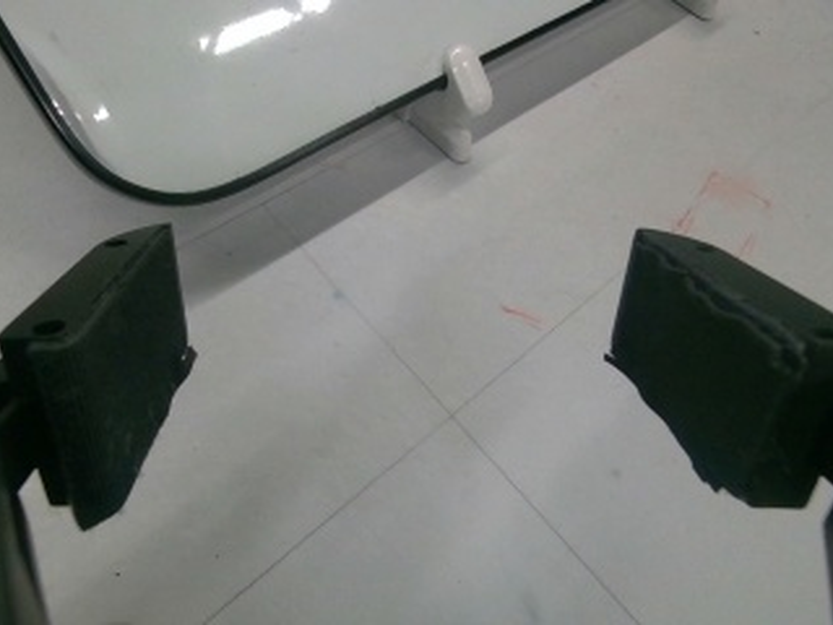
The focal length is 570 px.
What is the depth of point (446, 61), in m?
0.18
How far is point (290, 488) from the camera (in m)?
0.14
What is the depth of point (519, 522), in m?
0.15
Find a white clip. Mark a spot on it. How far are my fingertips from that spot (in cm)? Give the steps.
Where the fingertips would meet: pixel (392, 288), depth ≈ 10.8 cm
White clip: pixel (441, 115), depth ≈ 19.8 cm
Ahead = object depth − fingertip depth = 19.8 − 10.8 = 9.0 cm
Right of the fingertips ≈ 2.1 cm
Down from the fingertips ≈ -6.5 cm
Straight-line distance = √(ahead² + right² + down²) = √(9.0² + 2.1² + (-6.5)²) = 11.3 cm
